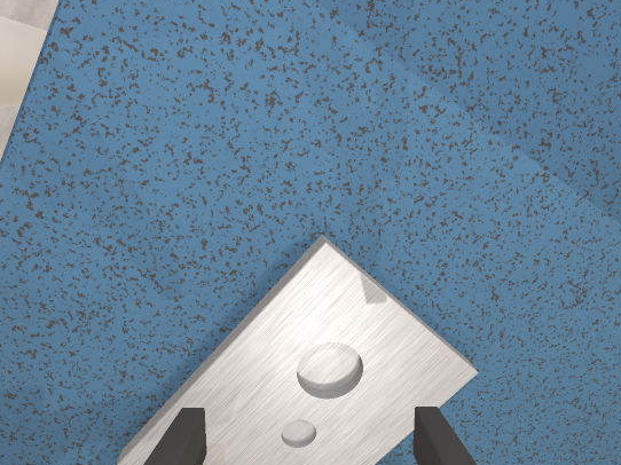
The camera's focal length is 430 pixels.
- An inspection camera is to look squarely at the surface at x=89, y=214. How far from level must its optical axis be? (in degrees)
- 90°.
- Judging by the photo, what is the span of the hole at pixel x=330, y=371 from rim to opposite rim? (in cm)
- 3 cm.
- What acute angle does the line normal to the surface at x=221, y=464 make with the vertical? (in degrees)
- 0°.
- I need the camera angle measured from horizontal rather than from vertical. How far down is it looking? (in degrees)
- 72°.
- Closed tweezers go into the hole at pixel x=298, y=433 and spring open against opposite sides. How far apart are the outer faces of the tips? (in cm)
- 2 cm.
